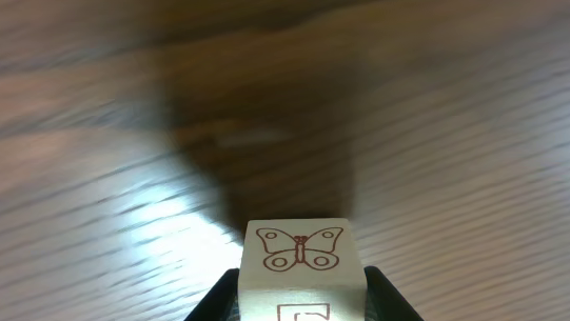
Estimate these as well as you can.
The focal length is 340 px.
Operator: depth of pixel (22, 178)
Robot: 9.2 cm
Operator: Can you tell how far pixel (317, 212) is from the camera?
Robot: 10.6 cm
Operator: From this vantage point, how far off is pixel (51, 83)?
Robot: 8.5 cm
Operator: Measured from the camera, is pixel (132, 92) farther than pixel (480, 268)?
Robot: no
